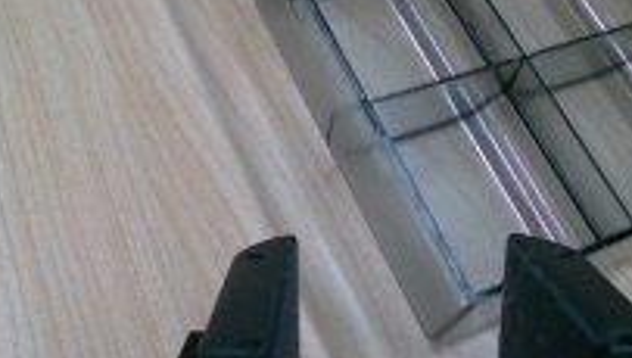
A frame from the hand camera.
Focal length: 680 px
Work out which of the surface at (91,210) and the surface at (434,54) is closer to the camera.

the surface at (91,210)

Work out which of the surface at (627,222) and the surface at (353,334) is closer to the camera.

the surface at (353,334)

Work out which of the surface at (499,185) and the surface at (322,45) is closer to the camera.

the surface at (322,45)

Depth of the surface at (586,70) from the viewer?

217 mm

